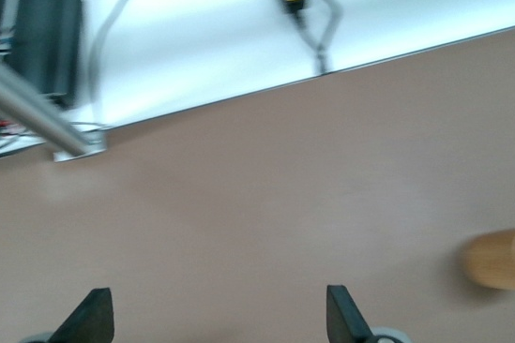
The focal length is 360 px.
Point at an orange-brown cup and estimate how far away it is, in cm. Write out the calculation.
Location: (510, 257)
Edges: (500, 231), (500, 289)
Span in the image = 289 − 231 = 58 px
Actual span ≈ 7.7 cm
Depth = focal length × actual span ÷ span in the image = 360 × 7.7 ÷ 58 = 47.8 cm
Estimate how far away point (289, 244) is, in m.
0.575
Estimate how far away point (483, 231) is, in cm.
56.1
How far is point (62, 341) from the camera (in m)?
0.113
